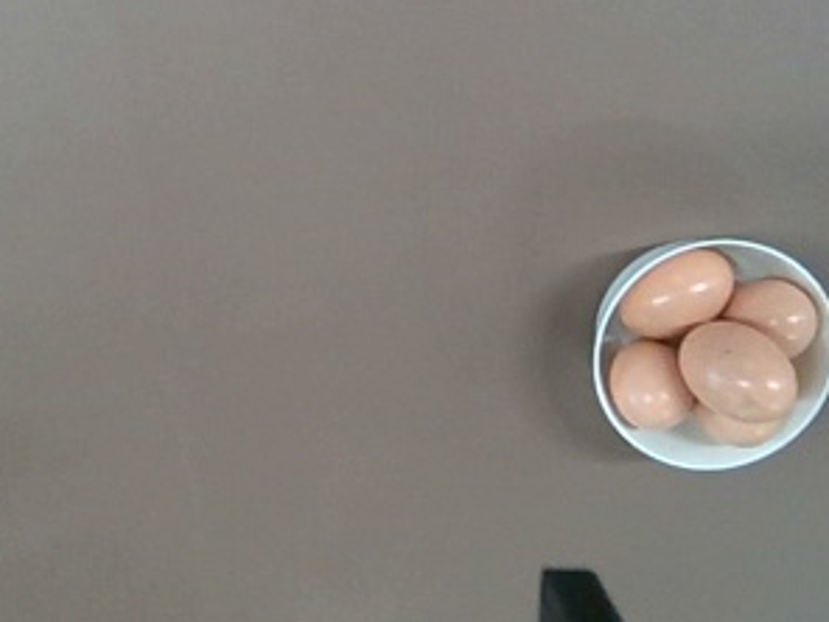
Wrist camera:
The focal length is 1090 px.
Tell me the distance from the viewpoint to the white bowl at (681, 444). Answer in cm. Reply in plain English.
It's 54.3 cm away.
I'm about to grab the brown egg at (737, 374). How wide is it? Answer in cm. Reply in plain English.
Somewhere near 5.2 cm.
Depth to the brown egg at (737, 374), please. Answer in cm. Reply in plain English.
49.2 cm, roughly.
